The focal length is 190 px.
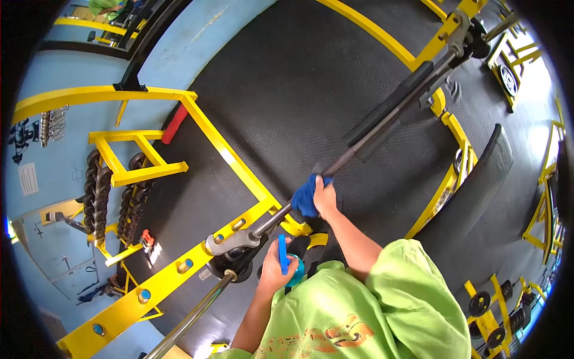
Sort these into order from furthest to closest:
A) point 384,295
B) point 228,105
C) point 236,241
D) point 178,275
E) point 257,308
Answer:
1. point 228,105
2. point 236,241
3. point 178,275
4. point 257,308
5. point 384,295

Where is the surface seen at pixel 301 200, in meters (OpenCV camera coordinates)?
(0.040, 0.059, 0.563)

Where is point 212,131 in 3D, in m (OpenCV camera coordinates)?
(-0.482, -0.317, 1.067)

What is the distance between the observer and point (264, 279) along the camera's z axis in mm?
371

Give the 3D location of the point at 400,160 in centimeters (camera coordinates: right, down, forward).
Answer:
(68.8, -12.7, 97.5)

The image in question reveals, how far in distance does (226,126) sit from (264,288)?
1.16 m

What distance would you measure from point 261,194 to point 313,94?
687mm

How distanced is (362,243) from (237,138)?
3.630 ft

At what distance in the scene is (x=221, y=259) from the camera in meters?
0.66

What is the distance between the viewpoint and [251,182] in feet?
3.42

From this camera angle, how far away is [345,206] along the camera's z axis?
3.798ft

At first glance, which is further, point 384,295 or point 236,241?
point 236,241

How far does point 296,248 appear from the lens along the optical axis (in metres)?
0.96

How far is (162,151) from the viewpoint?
1.38 metres

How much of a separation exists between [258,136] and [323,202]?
83.5cm

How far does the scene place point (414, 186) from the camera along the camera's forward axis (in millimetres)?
987

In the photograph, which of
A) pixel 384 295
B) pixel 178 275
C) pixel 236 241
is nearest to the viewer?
pixel 384 295

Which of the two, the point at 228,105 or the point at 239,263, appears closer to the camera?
the point at 239,263

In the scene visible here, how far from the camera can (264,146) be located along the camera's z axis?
1199 millimetres

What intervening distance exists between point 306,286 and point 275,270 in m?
0.08

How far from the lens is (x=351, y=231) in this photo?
0.41 meters

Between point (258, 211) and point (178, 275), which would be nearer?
point (178, 275)

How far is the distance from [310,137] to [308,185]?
63.6 centimetres
